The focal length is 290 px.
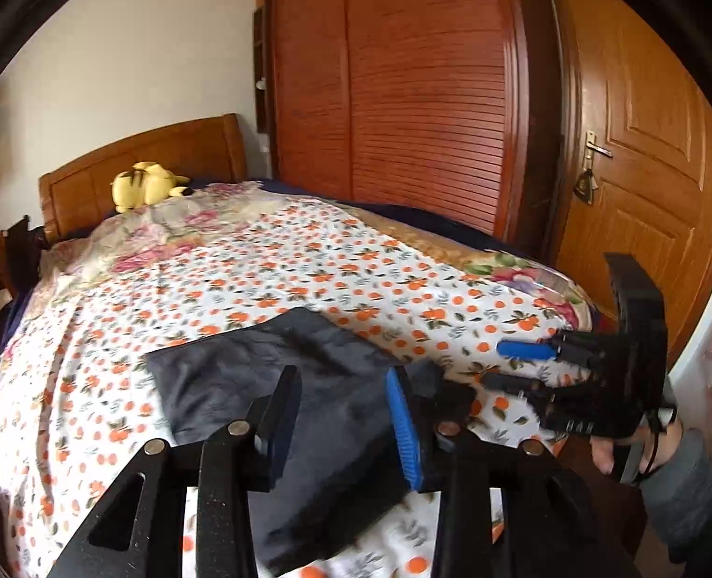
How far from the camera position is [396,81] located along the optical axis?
0.779 meters

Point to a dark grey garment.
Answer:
(234, 382)

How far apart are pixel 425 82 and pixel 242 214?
32.29 inches

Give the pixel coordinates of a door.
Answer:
(642, 187)

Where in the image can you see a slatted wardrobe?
[417,112]

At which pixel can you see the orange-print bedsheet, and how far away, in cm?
(305, 271), 65.0 cm

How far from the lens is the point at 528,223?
788mm

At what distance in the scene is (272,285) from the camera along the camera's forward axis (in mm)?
608

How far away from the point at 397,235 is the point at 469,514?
721 mm

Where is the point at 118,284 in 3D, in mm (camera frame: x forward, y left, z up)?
(633, 691, 25)

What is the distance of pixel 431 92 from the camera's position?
71.1 centimetres

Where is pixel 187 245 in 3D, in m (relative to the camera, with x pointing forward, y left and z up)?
(0.840, 0.558, 0.152)

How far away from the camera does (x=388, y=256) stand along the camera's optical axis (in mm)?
676

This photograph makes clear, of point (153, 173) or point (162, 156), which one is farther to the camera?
point (162, 156)

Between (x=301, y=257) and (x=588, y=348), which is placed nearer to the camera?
(x=588, y=348)

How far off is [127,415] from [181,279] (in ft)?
1.388

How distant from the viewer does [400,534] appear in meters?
0.190

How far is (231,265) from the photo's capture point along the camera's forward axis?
0.698m

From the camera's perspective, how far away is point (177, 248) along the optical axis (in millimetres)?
836

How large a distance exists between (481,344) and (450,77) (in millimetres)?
742
